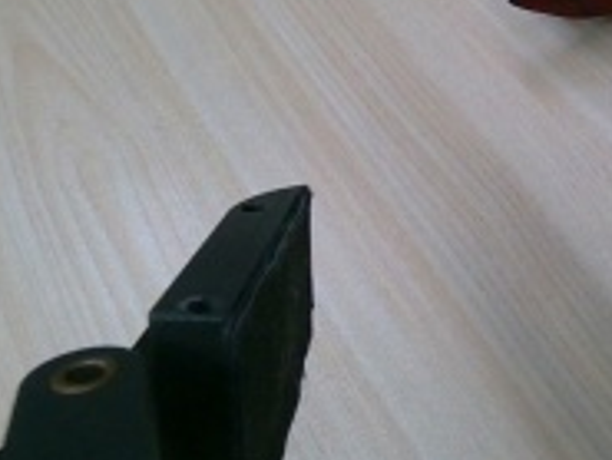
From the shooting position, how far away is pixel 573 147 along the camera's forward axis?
170mm

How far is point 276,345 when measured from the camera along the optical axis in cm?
8.4

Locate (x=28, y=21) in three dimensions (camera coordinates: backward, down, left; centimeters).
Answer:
(-24.9, -6.9, 9.0)

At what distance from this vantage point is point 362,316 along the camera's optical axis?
0.586 feet

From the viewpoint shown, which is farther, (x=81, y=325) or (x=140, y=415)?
(x=81, y=325)

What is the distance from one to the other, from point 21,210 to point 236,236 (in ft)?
0.511

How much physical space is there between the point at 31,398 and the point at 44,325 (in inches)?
5.93

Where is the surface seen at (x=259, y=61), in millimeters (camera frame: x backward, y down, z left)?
(-211, -49, 13)

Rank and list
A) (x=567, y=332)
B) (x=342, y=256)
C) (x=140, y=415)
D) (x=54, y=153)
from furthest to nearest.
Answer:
(x=54, y=153) → (x=342, y=256) → (x=567, y=332) → (x=140, y=415)

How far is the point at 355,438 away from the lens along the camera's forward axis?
0.171 meters

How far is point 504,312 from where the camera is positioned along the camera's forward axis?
6.53 inches

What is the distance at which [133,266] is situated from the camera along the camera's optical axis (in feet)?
0.680

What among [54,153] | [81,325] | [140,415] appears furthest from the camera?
[54,153]

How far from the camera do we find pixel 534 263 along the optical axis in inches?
6.54

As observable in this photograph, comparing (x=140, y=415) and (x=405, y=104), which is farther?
(x=405, y=104)

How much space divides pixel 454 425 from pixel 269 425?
3.65 inches

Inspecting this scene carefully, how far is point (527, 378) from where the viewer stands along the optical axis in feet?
0.524

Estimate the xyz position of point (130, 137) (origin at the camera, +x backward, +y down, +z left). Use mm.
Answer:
(-220, -27, 50)

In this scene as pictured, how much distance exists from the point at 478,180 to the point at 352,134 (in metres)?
0.037

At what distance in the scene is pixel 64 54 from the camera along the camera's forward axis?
0.784 ft

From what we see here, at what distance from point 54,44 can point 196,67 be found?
0.054m

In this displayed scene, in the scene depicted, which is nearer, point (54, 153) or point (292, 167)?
point (292, 167)
